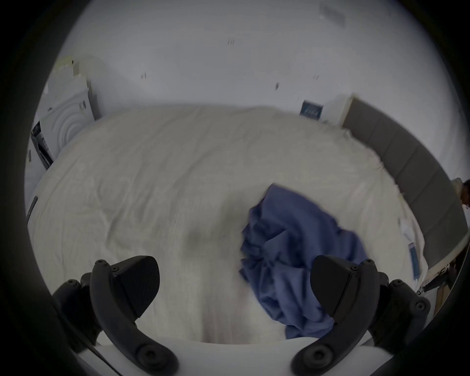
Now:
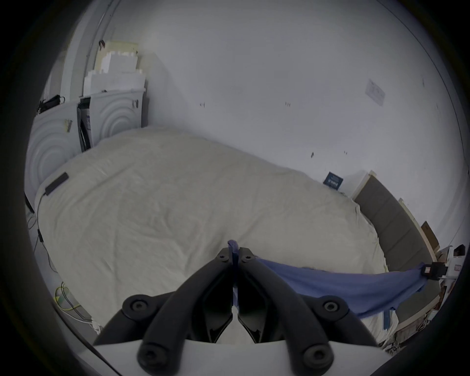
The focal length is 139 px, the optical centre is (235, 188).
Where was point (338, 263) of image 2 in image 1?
[338, 195]
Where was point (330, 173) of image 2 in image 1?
[305, 102]
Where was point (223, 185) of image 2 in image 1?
[163, 136]
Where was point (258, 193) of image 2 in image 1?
[207, 131]
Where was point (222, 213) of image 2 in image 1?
[156, 163]
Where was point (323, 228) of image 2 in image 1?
[305, 154]
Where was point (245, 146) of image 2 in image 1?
[199, 98]
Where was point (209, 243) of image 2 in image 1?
[135, 201]
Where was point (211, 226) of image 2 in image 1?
[140, 181]
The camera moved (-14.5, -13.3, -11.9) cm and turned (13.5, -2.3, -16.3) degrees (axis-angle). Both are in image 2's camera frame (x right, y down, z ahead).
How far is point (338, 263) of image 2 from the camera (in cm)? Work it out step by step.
Match in image 1: (338, 195)
Lens distortion: too large to triangulate
Depth by eye ≈ 41.0 cm
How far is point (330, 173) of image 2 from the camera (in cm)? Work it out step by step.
Match in image 1: (305, 102)
Lens distortion: too large to triangulate
Depth by eye ≈ 102.5 cm
